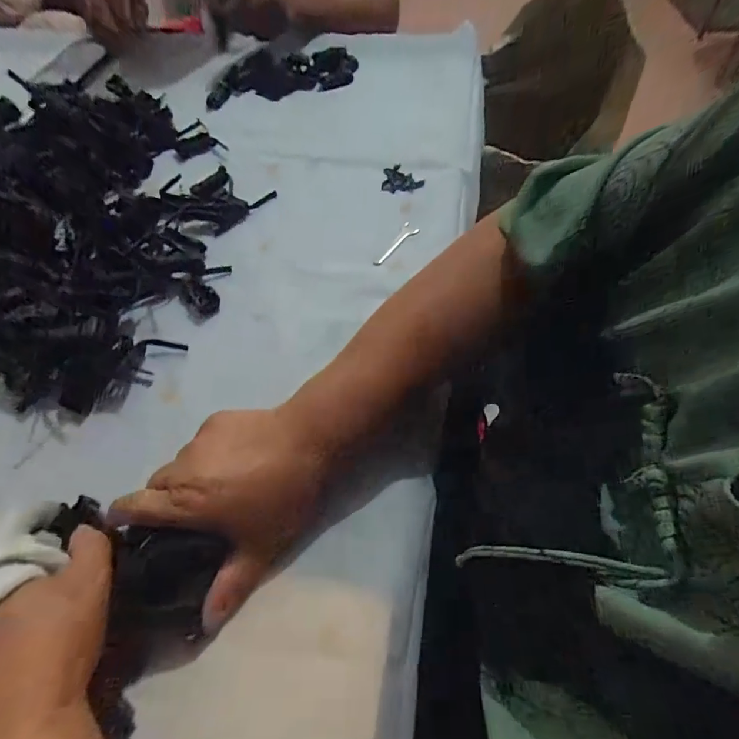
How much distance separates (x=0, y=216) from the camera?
41.1 centimetres

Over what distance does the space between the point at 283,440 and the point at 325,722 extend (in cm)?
15.3

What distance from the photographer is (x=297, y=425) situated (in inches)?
11.38

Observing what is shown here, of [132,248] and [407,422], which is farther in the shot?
[132,248]

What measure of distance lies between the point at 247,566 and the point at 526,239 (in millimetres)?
260

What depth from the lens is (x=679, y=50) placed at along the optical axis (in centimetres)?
57.3

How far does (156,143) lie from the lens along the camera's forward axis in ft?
1.800

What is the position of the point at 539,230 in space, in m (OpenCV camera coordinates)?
(0.102, -0.083, 0.274)

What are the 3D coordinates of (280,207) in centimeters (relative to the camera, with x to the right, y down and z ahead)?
(-9.2, -16.8, 48.2)

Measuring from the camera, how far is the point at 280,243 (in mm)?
453

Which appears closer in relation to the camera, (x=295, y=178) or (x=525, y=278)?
(x=525, y=278)

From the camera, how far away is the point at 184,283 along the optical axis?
420 mm

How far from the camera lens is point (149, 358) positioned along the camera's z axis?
0.387 m

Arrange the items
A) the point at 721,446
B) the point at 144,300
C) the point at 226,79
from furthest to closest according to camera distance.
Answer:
1. the point at 226,79
2. the point at 144,300
3. the point at 721,446

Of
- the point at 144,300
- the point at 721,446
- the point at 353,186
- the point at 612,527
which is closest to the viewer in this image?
the point at 721,446

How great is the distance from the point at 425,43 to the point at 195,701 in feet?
2.650

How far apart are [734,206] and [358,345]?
20.0cm

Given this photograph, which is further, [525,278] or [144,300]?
[144,300]

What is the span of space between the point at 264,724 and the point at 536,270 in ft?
0.951

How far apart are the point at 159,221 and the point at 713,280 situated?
1.513 feet

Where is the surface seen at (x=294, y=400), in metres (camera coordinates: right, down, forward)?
(-0.046, 0.019, 0.292)

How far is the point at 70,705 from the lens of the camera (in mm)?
215

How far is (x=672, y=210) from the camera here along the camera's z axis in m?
0.205
